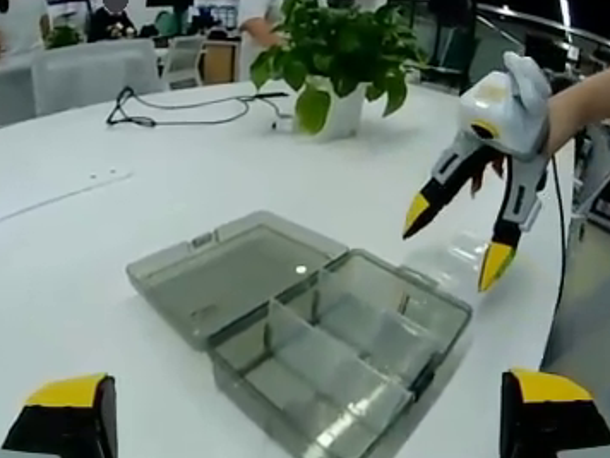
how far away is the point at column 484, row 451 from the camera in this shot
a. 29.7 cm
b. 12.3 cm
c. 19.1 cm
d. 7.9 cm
c.
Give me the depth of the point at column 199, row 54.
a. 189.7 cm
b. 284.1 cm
b.
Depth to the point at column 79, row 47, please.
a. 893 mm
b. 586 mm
a.
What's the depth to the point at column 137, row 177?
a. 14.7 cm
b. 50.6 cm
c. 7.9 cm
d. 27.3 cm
b.
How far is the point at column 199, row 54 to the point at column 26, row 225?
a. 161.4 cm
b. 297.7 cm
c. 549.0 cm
b.
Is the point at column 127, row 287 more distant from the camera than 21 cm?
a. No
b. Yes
b.
